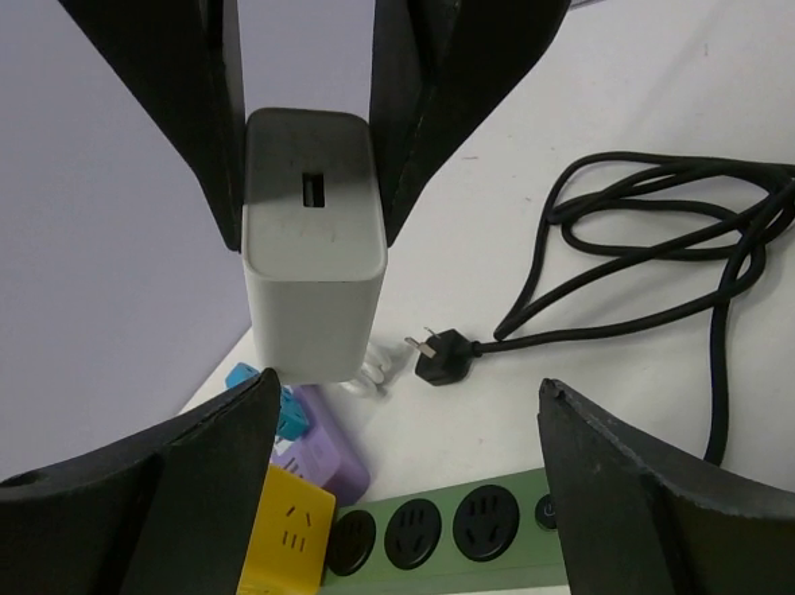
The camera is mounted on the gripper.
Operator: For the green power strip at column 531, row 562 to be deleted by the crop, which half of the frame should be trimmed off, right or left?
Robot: right
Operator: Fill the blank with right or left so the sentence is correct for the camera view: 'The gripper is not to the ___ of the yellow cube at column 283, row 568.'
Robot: left
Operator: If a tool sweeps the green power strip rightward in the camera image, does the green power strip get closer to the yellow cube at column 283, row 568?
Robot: no
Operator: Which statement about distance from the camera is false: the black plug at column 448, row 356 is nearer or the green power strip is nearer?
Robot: the black plug is nearer
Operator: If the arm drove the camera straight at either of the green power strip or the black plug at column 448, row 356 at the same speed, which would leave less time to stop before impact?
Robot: the green power strip
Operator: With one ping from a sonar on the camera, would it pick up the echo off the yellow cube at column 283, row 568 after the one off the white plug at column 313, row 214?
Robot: yes
